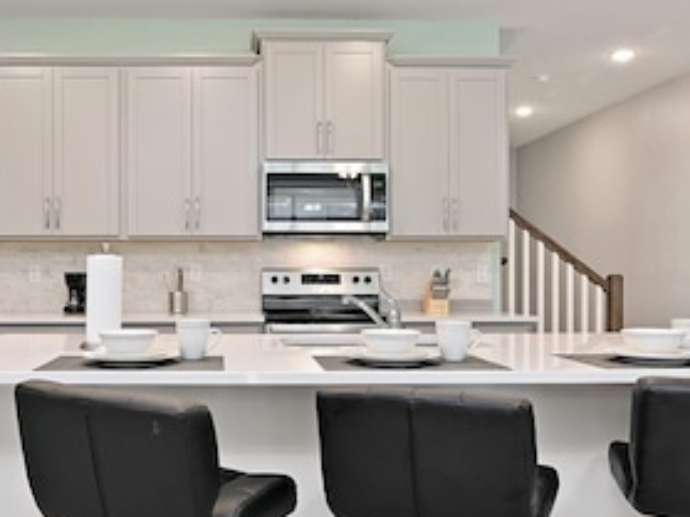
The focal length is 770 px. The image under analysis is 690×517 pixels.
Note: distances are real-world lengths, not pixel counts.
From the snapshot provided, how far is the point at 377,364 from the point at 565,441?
0.65 m

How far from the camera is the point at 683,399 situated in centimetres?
174

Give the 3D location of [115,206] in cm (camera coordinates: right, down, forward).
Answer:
(-139, -31, 451)

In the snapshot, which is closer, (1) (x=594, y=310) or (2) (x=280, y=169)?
(2) (x=280, y=169)

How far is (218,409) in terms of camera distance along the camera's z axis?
2150 millimetres

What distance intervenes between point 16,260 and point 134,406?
370 cm

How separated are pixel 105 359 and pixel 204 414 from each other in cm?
69

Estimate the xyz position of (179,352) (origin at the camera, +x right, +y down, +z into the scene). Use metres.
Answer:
(-0.47, 0.27, 2.14)

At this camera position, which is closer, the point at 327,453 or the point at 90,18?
the point at 327,453

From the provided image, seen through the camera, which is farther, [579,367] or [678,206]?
[678,206]

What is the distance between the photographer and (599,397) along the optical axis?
7.51ft

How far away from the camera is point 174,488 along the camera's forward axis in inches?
56.2

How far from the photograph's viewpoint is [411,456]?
1.63 metres

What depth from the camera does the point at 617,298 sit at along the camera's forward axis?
18.1ft

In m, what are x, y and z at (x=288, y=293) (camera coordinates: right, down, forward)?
(-0.37, 0.22, 4.78)

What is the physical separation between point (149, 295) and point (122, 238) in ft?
1.53

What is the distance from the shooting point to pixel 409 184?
4.78 m

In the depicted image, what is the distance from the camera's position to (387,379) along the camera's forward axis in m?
1.90

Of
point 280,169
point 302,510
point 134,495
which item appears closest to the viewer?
point 134,495

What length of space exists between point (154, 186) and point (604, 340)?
2788 millimetres

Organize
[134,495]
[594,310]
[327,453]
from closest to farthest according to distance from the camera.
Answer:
1. [134,495]
2. [327,453]
3. [594,310]

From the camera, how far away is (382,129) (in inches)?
186

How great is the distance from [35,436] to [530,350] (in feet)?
4.86
